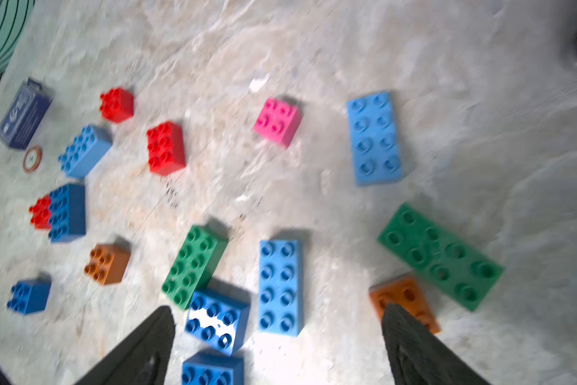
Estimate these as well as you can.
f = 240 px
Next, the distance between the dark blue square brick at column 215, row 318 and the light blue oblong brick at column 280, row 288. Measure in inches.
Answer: 2.4 in or so.
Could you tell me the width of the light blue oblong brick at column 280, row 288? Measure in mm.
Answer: My estimate is 34 mm.
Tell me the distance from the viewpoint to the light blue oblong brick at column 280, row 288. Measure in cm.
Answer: Looks like 18.1 cm.
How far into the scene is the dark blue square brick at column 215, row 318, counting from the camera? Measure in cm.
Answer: I'd estimate 19.4 cm.
